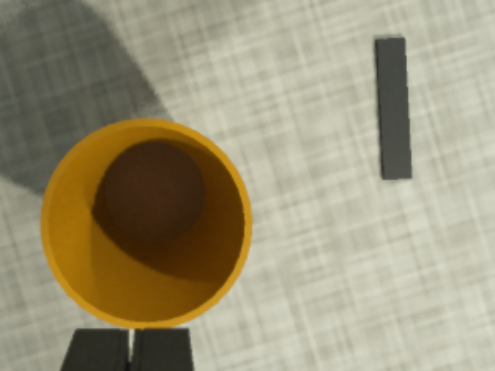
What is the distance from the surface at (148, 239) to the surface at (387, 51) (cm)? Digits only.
15.4
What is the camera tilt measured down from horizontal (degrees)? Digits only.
82
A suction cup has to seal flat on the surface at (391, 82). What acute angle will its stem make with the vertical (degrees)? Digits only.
0
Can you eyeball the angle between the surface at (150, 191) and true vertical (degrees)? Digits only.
90
